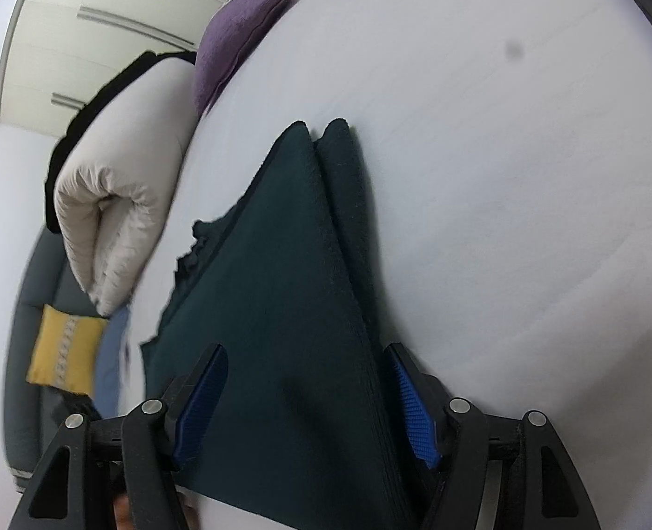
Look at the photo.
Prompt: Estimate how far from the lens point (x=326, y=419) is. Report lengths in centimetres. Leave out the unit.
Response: 11.4

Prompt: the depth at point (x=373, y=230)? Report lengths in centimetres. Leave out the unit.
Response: 13.1

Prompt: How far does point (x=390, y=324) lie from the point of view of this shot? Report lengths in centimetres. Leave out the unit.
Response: 11.2

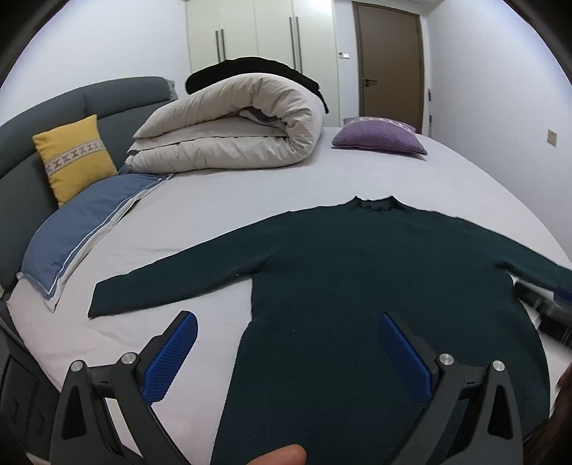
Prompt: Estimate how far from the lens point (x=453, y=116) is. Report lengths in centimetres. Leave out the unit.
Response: 153.5

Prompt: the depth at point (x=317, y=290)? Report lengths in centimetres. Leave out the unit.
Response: 29.7

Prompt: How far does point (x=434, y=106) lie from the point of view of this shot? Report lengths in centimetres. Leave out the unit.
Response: 187.8

